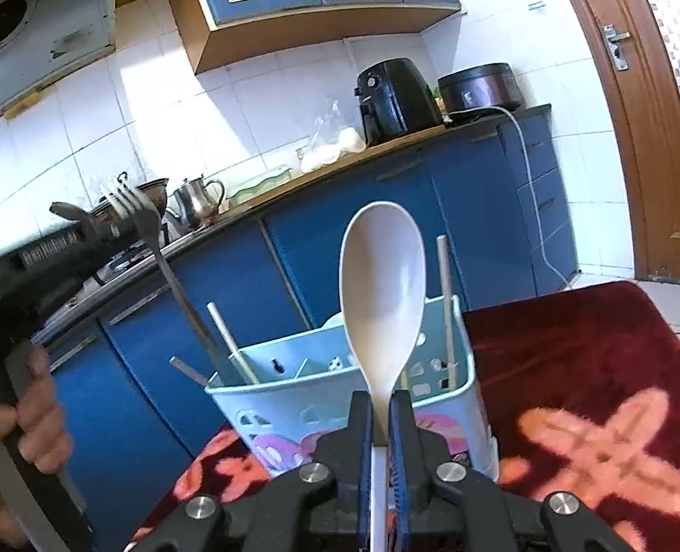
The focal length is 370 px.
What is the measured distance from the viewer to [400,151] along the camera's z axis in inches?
34.45

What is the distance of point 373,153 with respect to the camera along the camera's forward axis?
0.823 m

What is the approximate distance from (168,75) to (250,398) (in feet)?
4.028

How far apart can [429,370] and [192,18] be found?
1200 millimetres

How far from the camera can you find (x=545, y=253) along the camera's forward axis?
4.125 ft

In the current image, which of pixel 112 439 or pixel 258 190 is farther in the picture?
pixel 258 190

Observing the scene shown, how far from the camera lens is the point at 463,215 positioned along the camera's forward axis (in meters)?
1.012

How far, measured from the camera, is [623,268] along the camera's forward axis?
4.049 ft

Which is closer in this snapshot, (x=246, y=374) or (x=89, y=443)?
(x=246, y=374)

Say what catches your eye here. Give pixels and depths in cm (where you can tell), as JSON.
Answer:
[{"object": "red flowered cloth", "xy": [616, 433], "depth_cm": 20.3}, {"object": "white plastic spoon", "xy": [382, 283], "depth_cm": 12.1}, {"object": "light blue utensil caddy", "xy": [340, 403]}]

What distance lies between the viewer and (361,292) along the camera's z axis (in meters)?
0.123

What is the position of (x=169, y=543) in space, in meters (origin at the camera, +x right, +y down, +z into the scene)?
(-0.035, 0.050, 0.052)

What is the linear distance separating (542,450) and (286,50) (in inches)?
57.46

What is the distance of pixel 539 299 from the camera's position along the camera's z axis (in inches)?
16.89

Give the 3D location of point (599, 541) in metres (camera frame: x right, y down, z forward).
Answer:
(0.049, 0.050, 0.043)

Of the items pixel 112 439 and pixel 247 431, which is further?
pixel 112 439

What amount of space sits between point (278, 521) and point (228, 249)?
0.680 meters

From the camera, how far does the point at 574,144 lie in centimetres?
119.5
